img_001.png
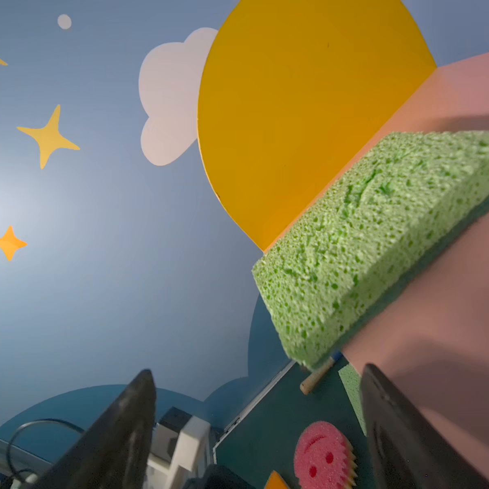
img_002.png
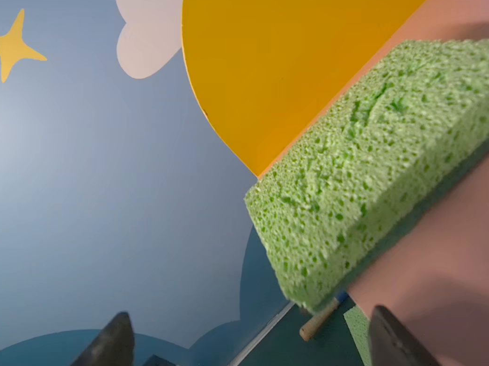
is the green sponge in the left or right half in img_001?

right

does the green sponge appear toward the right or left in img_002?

right

